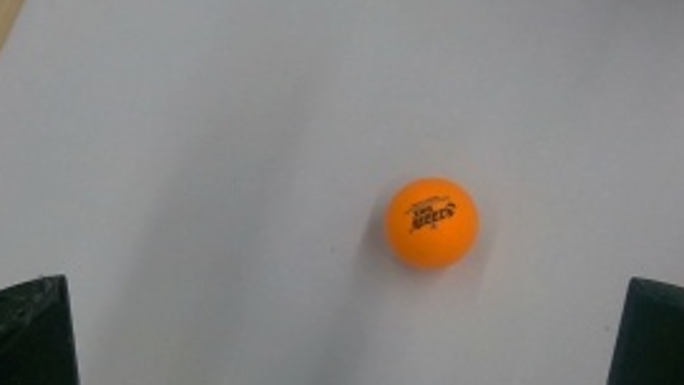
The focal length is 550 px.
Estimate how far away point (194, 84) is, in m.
0.310
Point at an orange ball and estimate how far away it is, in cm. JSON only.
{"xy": [433, 215], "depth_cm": 22.4}
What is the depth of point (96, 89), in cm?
32.4
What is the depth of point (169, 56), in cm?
31.8
